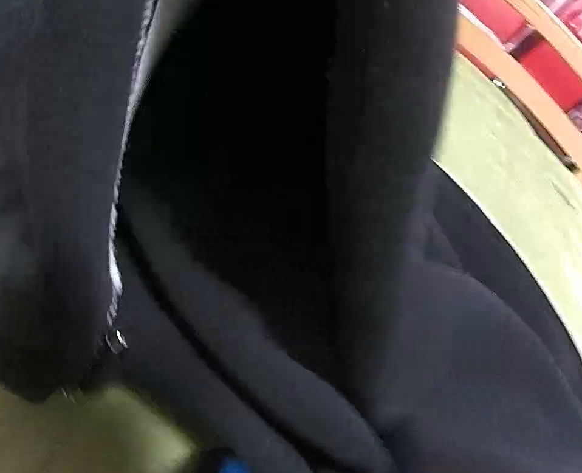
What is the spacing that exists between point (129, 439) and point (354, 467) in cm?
6.6

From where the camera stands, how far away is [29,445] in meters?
0.075

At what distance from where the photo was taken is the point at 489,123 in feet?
1.690

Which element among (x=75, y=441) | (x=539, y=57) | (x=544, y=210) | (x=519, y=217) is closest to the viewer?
(x=75, y=441)

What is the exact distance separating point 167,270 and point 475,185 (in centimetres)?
32.9

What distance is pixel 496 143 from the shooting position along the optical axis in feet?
1.571

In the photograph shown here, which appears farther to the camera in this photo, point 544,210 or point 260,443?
point 544,210

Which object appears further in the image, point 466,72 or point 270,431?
point 466,72

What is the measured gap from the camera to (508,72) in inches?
26.60

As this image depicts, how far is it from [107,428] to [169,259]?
0.177 ft

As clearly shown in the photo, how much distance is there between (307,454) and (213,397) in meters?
0.030

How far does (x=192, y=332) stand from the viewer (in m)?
0.098

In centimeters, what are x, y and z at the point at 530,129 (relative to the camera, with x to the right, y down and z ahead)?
(49.8, -26.3, 67.2)

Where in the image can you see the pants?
[265, 207]

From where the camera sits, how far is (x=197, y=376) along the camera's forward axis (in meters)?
0.094

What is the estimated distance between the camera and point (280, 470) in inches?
3.32

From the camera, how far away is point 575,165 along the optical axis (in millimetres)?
699

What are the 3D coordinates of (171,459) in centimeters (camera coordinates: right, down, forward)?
(-3.7, 6.3, 9.2)
